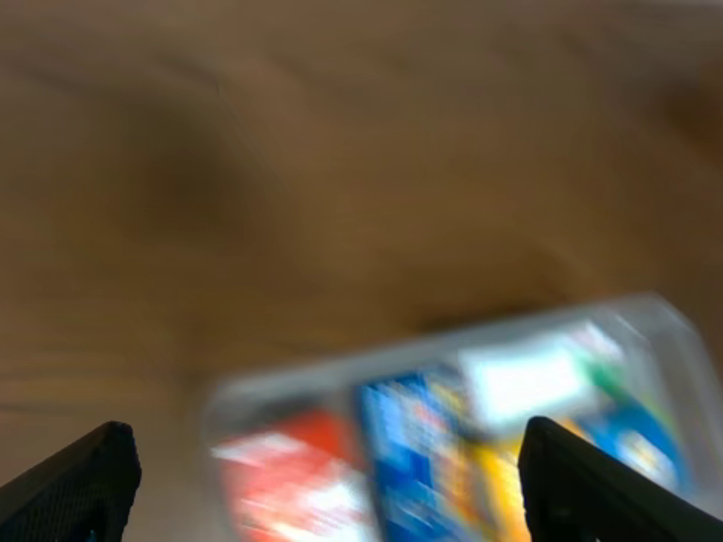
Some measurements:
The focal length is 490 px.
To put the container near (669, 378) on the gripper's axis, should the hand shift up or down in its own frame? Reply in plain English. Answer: To aim directly at the container near (669, 378), the end effector must shift, in its own frame, down.
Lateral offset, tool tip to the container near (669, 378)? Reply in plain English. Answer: Centering the tool tip on the container near (669, 378) calls for a sideways translation of 25.0 centimetres to the right.
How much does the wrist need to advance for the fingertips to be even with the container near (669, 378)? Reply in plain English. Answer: The remaining forward travel before the fingers are even with the container near (669, 378) is 20.6 centimetres.
